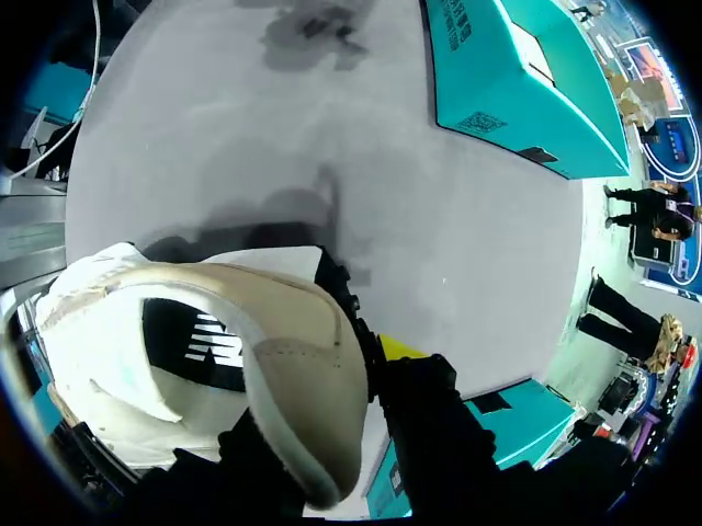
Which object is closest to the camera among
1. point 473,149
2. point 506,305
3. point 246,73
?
point 246,73

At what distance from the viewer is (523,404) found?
0.810 feet

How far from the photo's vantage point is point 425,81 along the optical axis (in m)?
0.22

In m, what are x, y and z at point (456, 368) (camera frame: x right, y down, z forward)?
(0.143, 0.165, 0.278)

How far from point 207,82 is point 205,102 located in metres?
0.03

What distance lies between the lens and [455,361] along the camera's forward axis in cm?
27.5

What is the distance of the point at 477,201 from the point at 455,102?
119 millimetres

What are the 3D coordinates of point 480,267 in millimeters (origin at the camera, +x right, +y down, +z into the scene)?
(155, 19, 260)

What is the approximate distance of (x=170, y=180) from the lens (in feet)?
0.62

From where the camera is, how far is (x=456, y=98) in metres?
0.18

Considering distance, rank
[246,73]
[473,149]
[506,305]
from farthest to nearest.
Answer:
[506,305]
[473,149]
[246,73]

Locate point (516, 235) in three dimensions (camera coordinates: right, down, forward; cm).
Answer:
(21.8, -2.4, 26.3)

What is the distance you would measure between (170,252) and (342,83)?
268 millimetres

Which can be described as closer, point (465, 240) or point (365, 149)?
point (365, 149)

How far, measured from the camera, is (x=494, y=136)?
216 mm

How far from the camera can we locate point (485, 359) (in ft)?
0.94

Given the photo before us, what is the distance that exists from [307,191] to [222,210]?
0.09 m

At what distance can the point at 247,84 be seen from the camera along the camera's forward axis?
189mm

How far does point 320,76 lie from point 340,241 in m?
0.19

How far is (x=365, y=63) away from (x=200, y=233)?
0.27 m

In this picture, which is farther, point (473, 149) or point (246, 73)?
point (473, 149)

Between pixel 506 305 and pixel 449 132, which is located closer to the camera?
pixel 449 132

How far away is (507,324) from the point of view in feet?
0.93
